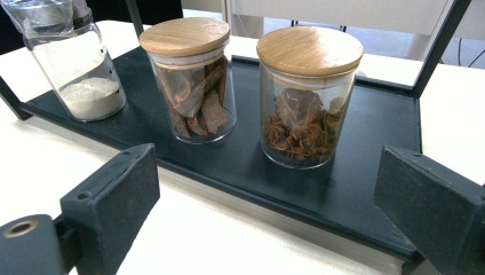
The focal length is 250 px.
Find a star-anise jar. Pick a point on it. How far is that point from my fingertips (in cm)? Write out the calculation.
Where the fingertips would meet: pixel (261, 157), depth ~ 11.2 cm
Star-anise jar: pixel (310, 55), depth ~ 15.0 cm
Ahead = object depth - fingertip depth = 15.0 - 11.2 = 3.8 cm
Right of the fingertips ~ 3.3 cm
Down from the fingertips ~ -5.9 cm
Straight-line distance = sqrt(ahead**2 + right**2 + down**2) = sqrt(3.8**2 + 3.3**2 + (-5.9)**2) = 7.8 cm
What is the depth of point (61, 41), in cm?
19.9
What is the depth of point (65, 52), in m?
0.204
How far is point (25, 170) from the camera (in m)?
0.219
